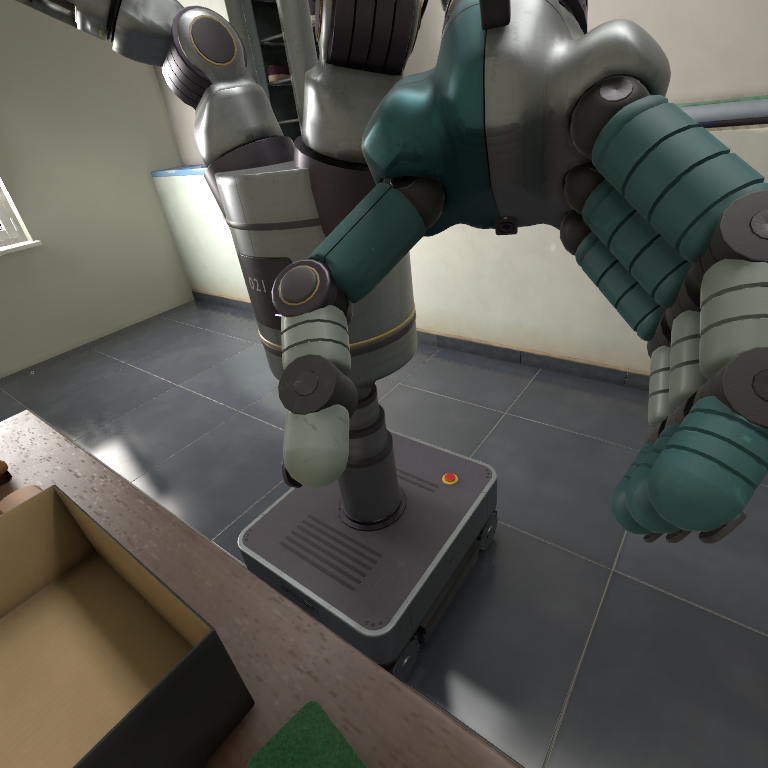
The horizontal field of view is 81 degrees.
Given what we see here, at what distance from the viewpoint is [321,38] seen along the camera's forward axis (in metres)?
0.61

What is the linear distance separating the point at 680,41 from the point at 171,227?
11.685ft

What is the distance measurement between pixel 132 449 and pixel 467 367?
175.7 cm

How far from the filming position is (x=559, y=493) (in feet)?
5.35

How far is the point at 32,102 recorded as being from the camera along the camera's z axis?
2892 mm

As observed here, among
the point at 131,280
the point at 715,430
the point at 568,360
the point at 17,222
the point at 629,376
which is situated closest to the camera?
the point at 715,430

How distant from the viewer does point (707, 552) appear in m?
1.36

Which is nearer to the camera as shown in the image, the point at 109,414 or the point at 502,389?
the point at 502,389

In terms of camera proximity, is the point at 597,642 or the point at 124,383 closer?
the point at 597,642

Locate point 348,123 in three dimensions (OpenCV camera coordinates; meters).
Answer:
(-0.051, -0.377, 0.649)

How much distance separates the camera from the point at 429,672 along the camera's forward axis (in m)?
1.17

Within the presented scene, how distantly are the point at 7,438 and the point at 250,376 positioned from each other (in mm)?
1864

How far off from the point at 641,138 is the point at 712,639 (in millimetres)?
1449

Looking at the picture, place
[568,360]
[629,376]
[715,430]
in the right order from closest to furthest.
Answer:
[715,430] < [629,376] < [568,360]

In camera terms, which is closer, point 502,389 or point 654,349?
point 654,349

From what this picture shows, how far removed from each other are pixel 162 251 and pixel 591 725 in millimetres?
4061

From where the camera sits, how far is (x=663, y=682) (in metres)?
1.09

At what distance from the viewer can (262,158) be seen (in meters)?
0.82

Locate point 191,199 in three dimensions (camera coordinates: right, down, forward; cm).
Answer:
(-146.0, -139.9, 340.6)

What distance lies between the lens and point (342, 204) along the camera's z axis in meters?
0.71

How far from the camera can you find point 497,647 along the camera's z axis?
1.20 metres

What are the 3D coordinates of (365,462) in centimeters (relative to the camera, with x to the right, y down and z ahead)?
(-4.6, 19.7, 112.7)

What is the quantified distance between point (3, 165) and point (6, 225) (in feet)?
1.21
